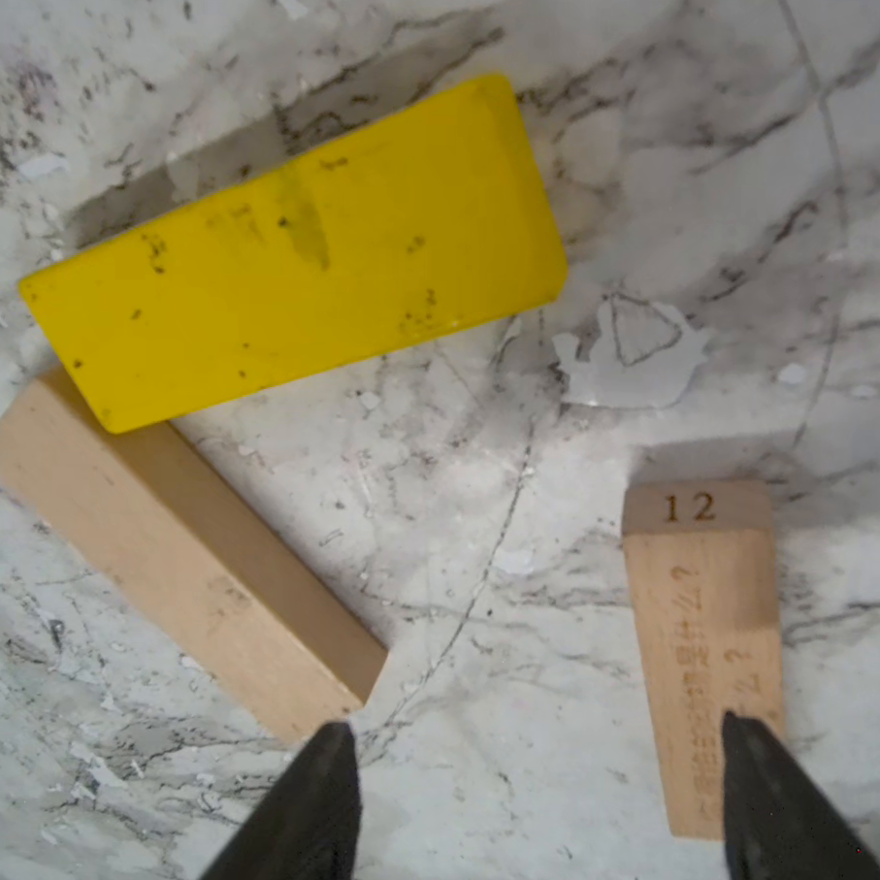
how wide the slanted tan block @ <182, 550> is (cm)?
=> ~3.2 cm
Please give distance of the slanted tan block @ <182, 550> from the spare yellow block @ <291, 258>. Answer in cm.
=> ~6.8 cm
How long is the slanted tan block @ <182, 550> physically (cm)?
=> ~8.9 cm
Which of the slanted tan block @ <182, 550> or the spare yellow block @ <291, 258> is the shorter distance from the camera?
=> the spare yellow block
